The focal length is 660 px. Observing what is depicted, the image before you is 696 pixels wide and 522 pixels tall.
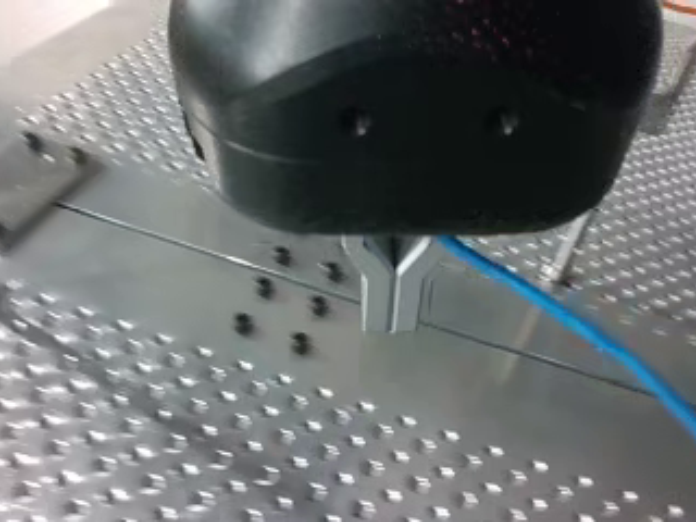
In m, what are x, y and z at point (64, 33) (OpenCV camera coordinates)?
(-0.231, -0.185, 0.542)

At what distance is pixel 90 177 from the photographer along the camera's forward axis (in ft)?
1.313

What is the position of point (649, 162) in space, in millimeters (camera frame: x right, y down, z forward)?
(248, -81, 552)

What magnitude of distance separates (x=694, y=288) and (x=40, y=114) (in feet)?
1.450

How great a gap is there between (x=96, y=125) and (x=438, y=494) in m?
0.330

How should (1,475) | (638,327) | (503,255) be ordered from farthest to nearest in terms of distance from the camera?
1. (503,255)
2. (638,327)
3. (1,475)

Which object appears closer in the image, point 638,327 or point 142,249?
point 142,249

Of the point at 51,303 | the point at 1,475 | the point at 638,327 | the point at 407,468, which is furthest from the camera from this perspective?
the point at 638,327

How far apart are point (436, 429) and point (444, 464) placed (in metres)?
0.018

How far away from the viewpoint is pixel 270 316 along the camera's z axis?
338 mm

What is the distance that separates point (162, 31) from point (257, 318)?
1.175 ft

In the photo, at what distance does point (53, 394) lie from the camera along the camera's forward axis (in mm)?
280

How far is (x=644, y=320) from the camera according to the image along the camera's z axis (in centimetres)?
38.9

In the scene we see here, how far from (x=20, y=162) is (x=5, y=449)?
19.9cm

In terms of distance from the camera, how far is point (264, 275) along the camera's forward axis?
0.362 meters

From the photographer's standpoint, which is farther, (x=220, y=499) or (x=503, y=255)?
(x=503, y=255)

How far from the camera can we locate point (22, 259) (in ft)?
1.106

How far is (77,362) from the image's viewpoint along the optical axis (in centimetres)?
29.4

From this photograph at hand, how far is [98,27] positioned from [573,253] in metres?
0.429

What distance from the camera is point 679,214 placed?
49.4 centimetres

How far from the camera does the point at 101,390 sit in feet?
0.932

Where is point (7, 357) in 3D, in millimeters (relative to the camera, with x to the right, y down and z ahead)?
(-150, 43, 289)
